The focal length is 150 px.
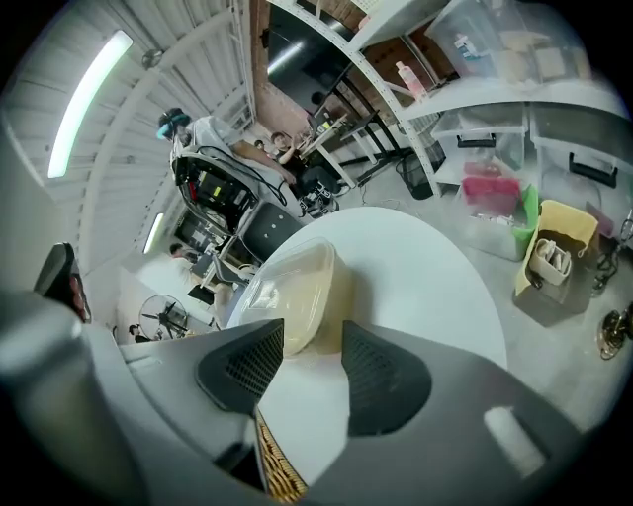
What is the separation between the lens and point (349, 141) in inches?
73.46

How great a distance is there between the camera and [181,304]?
336.1cm

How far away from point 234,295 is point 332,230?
159.6 centimetres

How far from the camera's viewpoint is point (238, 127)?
10.502 feet

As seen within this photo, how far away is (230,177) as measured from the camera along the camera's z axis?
581 millimetres

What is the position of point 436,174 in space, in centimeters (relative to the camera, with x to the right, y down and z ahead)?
(72.3, -44.9, 68.3)

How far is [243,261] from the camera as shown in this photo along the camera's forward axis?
2.664m

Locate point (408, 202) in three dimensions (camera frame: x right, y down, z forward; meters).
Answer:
(0.700, -0.357, 0.971)

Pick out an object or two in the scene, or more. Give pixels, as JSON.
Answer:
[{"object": "box", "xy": [288, 293]}]

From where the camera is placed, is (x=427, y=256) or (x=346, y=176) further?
(x=346, y=176)

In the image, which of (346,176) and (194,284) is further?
(194,284)

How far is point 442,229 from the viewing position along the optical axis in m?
0.684

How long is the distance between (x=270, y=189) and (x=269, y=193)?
0.80 inches

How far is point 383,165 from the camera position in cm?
137.5

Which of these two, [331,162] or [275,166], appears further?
[331,162]

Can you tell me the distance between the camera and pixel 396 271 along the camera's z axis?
0.129 metres

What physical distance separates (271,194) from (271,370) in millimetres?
727

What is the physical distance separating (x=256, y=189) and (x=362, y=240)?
0.622 metres
